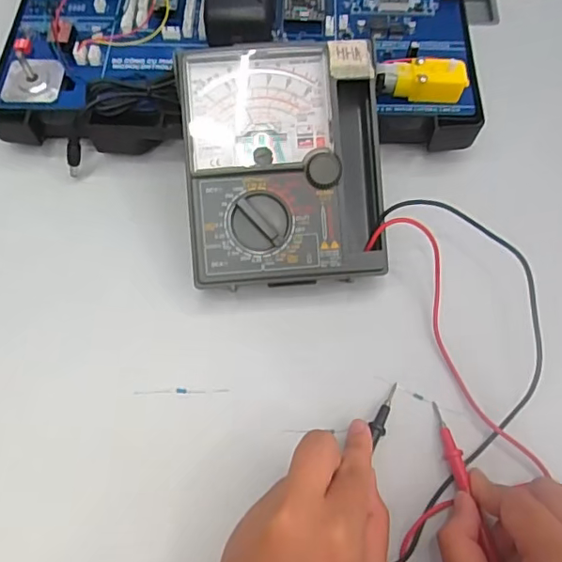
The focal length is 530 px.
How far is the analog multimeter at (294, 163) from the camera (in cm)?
34.5
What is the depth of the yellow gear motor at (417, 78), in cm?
36.8
